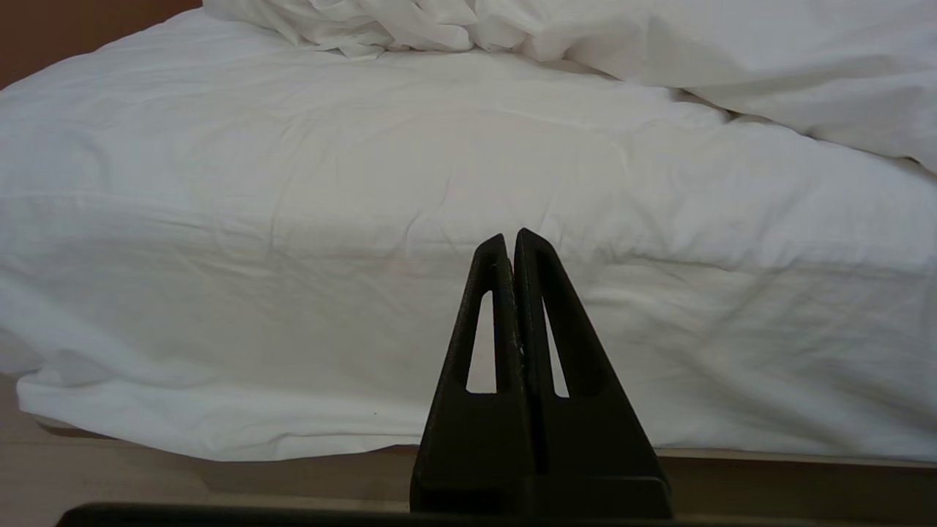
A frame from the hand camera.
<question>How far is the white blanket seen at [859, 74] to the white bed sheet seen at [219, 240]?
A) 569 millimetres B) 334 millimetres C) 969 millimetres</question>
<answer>A</answer>
